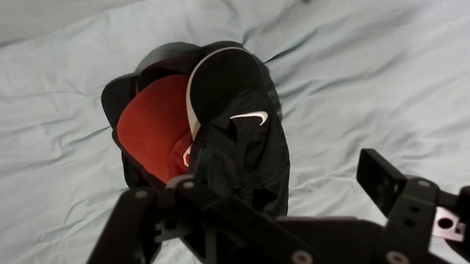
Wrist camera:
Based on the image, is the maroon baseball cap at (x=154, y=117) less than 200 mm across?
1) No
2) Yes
2)
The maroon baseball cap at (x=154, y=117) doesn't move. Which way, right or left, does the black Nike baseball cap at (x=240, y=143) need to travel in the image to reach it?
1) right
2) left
2)
